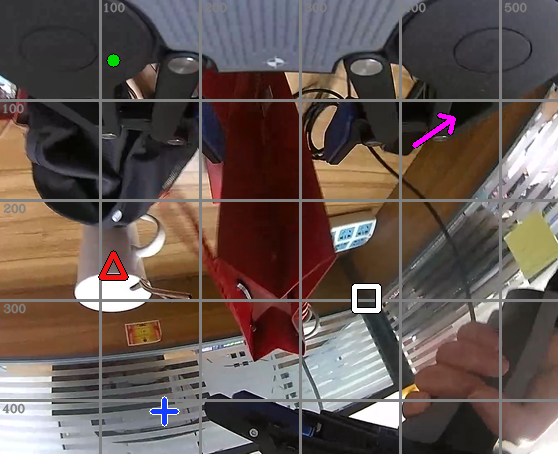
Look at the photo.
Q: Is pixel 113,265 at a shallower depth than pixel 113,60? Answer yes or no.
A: No
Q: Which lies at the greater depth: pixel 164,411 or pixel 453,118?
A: Pixel 164,411
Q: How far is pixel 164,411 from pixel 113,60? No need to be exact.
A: Roughly 0.52 m
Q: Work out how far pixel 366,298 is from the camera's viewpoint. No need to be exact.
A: Roughly 0.65 m
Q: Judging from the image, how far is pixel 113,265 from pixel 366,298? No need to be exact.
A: Roughly 0.52 m
